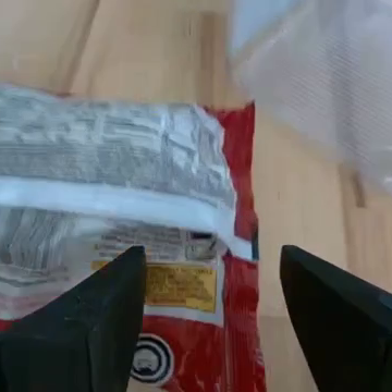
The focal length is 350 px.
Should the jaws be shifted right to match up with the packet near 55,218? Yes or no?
No.

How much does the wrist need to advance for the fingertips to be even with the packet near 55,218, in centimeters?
0.8 cm.

